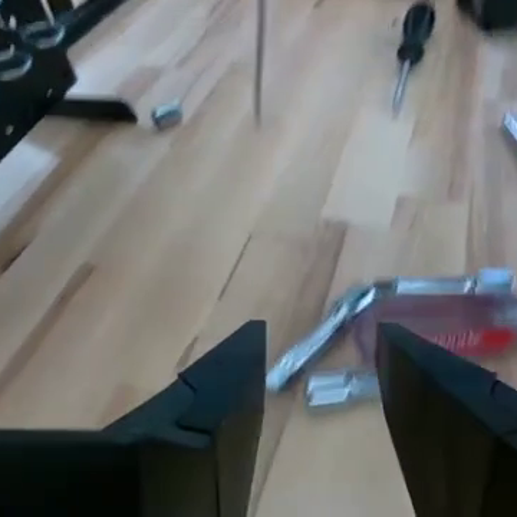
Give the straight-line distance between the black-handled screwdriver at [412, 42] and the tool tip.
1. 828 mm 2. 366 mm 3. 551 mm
2. 366 mm
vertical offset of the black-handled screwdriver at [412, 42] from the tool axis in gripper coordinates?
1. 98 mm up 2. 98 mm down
1. 98 mm up
